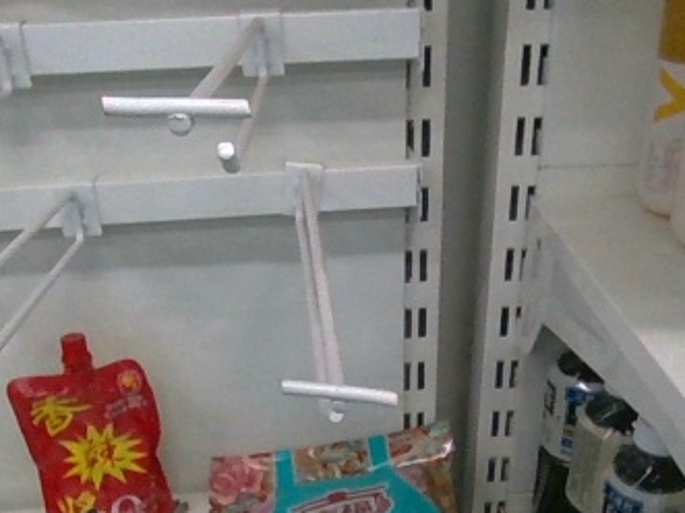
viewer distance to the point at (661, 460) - 19.1 inches
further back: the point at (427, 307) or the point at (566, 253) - the point at (427, 307)
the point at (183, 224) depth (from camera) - 23.2 inches
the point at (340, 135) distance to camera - 22.9 inches
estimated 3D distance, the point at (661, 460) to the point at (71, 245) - 16.3 inches
